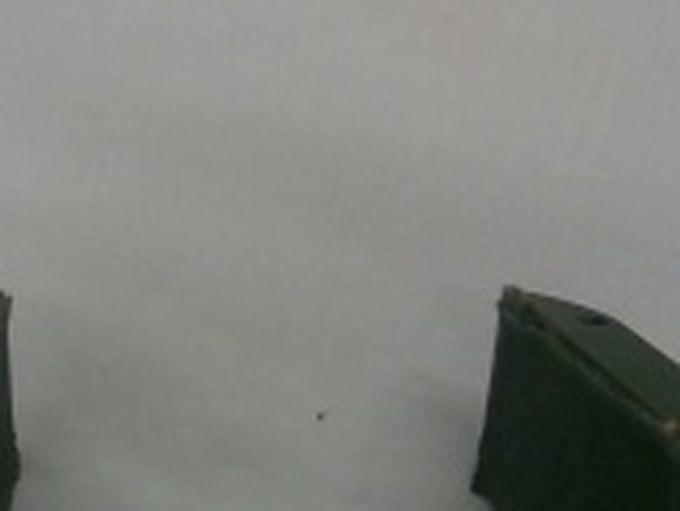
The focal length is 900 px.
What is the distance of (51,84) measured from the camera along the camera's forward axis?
0.134 m

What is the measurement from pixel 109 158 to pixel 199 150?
0.044 ft

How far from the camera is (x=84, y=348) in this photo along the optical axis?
0.111m

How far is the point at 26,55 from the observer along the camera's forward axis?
0.447 ft

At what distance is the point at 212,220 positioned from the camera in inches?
4.91

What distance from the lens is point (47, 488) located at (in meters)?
0.100

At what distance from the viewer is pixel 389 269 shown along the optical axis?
0.125 m

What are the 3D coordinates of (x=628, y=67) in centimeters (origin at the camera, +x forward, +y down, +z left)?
(15.5, -3.0, -4.5)

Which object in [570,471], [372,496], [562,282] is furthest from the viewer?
[562,282]

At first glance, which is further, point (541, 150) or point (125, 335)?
point (541, 150)

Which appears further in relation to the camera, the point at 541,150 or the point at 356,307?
the point at 541,150

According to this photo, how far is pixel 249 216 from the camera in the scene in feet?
0.415

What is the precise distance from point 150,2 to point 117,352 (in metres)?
0.065

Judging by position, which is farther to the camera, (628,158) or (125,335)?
(628,158)

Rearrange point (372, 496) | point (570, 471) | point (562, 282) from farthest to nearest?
1. point (562, 282)
2. point (372, 496)
3. point (570, 471)

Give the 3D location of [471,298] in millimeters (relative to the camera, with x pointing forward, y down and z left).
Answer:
(126, 6, -17)

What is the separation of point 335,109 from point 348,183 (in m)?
0.014

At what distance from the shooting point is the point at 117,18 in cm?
14.4

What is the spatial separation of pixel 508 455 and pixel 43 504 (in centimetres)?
5.2

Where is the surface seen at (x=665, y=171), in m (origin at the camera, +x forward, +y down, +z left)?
(0.144, -0.012, -0.047)

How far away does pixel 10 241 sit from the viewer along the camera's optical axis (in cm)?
11.8

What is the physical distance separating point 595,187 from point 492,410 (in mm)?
51

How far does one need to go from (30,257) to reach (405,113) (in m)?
0.061
